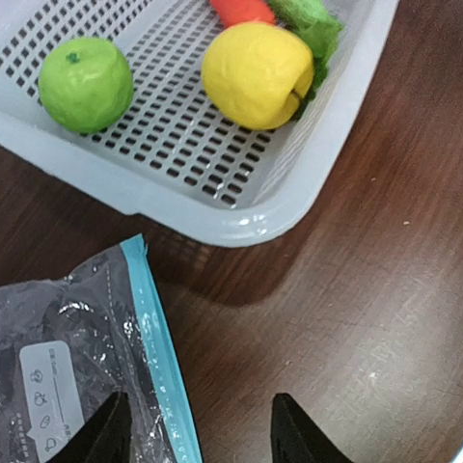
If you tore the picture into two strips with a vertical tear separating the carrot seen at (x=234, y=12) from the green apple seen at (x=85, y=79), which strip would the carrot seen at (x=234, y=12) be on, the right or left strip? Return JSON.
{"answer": "right"}
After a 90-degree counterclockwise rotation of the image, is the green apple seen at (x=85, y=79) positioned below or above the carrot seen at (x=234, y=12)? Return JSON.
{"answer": "below"}
